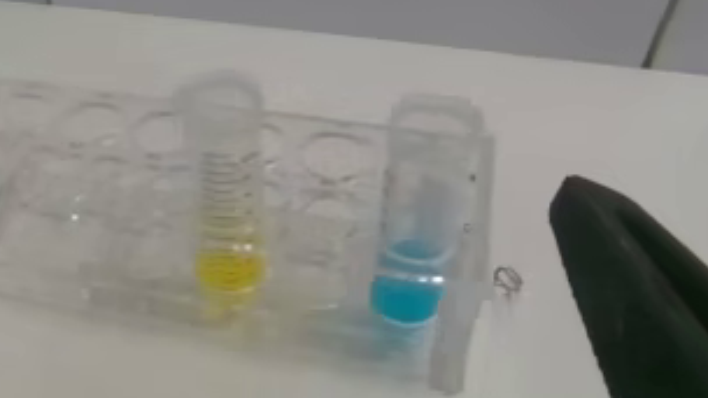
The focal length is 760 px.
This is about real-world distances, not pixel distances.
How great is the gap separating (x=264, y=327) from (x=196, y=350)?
33 millimetres

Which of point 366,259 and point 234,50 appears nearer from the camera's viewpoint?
point 366,259

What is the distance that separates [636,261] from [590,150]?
35.5 centimetres

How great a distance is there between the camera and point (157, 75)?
0.47 meters

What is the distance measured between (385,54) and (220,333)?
238 mm

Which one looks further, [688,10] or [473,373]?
[688,10]

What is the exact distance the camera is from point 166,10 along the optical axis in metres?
0.51

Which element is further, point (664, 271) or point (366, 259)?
point (366, 259)

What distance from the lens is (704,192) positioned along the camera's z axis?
0.43 meters

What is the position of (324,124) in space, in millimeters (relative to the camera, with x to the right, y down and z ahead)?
(-19, -43, 446)

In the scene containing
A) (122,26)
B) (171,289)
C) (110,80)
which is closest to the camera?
(171,289)

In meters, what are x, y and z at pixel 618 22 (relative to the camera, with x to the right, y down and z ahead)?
(0.152, -0.104, 0.486)

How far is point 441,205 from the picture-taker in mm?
271

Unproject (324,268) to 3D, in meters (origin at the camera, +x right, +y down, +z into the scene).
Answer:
(-0.014, 0.030, 0.330)

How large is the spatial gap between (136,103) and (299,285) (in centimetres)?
18.2

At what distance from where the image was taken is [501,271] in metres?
0.38

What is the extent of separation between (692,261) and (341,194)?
22.1 cm

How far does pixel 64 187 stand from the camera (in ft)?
1.04

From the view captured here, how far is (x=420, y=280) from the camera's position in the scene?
0.30 m

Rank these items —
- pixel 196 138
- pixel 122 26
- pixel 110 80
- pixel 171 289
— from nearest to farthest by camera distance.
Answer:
pixel 196 138 → pixel 171 289 → pixel 110 80 → pixel 122 26

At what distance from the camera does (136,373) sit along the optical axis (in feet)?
1.03

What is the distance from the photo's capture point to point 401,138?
25.9cm

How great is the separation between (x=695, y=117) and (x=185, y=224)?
0.31 meters
